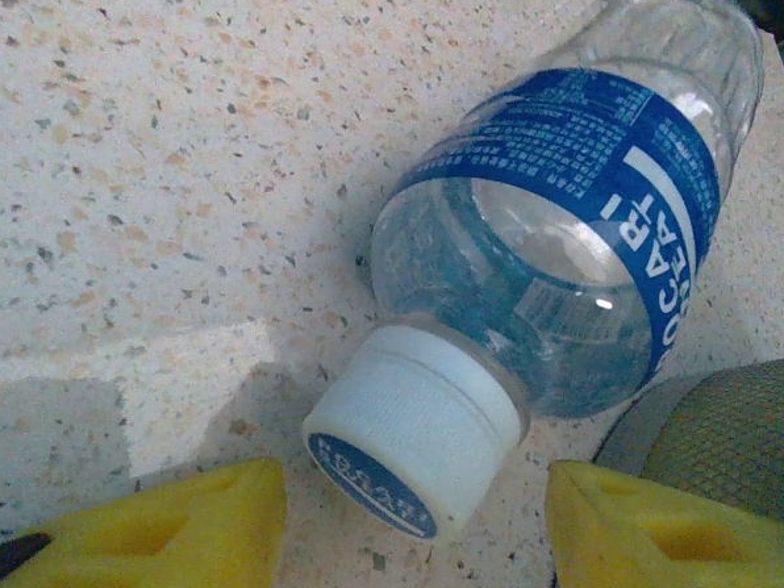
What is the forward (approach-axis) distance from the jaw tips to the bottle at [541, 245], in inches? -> 0.4 in
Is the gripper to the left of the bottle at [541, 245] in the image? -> Yes
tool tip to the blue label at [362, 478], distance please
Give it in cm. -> 1.5 cm
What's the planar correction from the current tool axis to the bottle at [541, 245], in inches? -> Right 0.8 in / up 1.7 in
